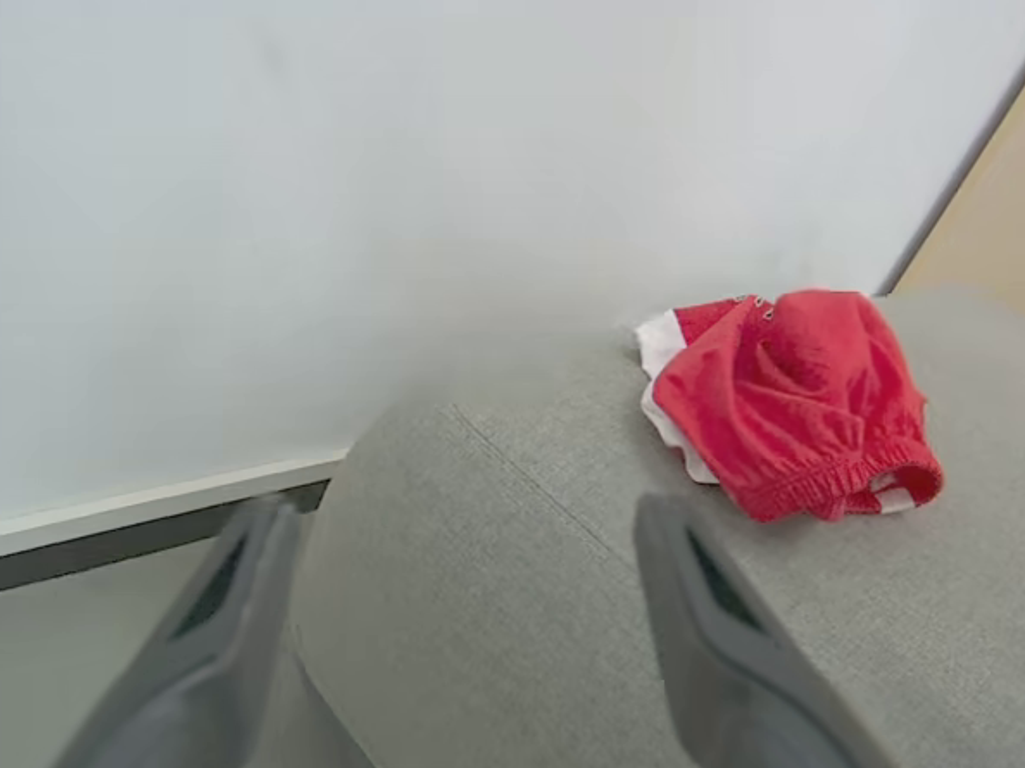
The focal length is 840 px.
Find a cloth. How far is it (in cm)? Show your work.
Position in the image: (784, 402)
Opposite edges: (655, 426), (917, 391)
Apparent size = √((917 - 655)² + (426 - 391)²) = 264 px
Physical size ≈ 13.3 cm
Distance from the camera = focal length × physical size / apparent size = 840 × 13.3 / 264 = 42.3 cm
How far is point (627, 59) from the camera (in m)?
0.760
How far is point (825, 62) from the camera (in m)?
0.975
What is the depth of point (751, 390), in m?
0.435
